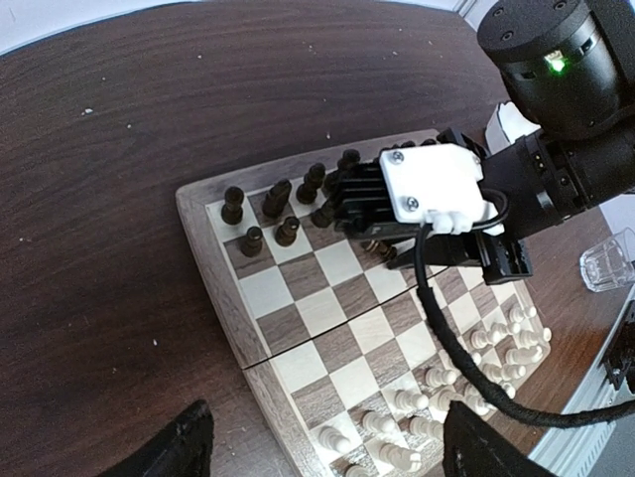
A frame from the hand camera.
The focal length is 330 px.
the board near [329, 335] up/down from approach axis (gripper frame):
6.7 centimetres down
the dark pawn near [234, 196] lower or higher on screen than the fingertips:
Higher
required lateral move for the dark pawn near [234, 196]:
Left
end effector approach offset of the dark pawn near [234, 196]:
14.8 centimetres
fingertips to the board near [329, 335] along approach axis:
12.5 centimetres
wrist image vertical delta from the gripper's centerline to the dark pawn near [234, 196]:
2.9 centimetres up
